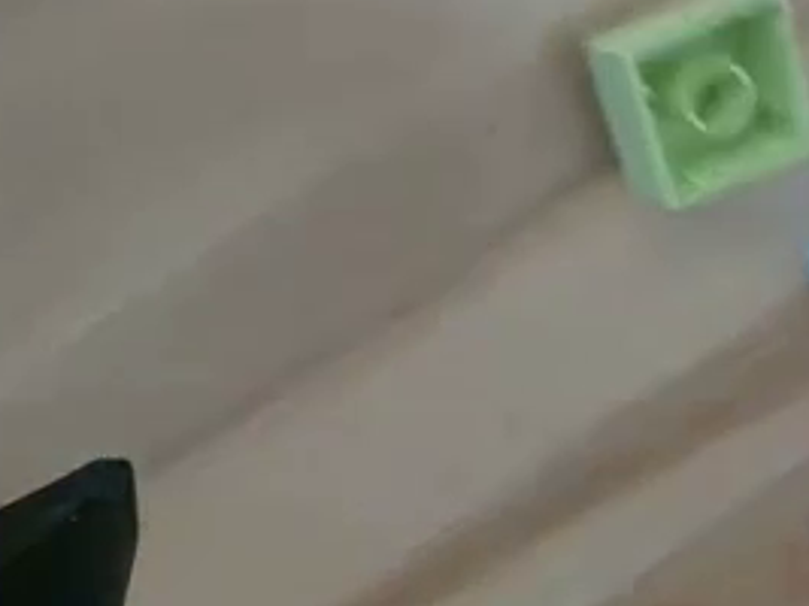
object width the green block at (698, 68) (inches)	1.4
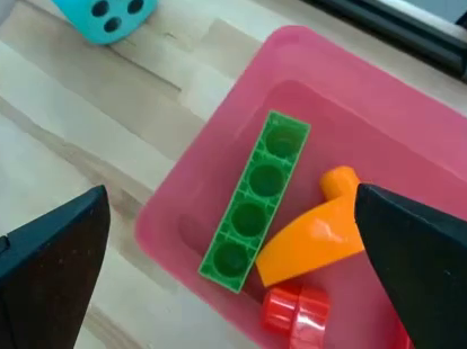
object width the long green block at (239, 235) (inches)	1.2
